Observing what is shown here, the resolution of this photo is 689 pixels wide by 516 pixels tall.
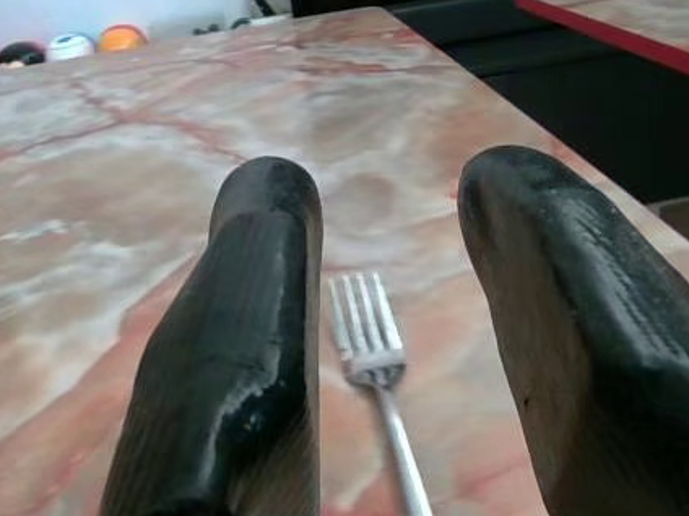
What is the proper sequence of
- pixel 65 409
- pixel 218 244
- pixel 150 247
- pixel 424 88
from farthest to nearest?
pixel 424 88 > pixel 150 247 > pixel 65 409 > pixel 218 244

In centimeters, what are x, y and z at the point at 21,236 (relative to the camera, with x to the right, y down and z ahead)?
(-16.7, -1.1, 32.5)

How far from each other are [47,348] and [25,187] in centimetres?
19.0

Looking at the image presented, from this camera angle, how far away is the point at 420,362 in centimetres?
20.1

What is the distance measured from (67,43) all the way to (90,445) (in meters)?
0.905

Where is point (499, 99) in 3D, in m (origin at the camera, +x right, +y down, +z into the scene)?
(0.101, -0.104, 0.422)

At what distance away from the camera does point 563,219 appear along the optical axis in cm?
7.0

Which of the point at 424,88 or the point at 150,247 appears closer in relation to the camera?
the point at 150,247

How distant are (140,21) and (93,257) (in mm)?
798

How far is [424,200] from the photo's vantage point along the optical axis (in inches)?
11.88

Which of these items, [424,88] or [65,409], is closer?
[65,409]

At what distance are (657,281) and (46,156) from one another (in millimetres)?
446

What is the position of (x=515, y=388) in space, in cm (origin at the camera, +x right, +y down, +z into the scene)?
(2.3, 1.8, 9.0)

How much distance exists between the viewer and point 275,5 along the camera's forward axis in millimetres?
1012

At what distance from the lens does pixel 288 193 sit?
0.080 meters

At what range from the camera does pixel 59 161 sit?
1.391 ft

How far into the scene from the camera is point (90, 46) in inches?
37.27

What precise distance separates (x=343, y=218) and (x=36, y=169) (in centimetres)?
23.9

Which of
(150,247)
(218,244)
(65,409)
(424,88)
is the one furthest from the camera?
(424,88)

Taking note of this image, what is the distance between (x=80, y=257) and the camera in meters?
0.296

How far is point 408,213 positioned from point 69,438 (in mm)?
165

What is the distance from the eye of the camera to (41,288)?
276mm
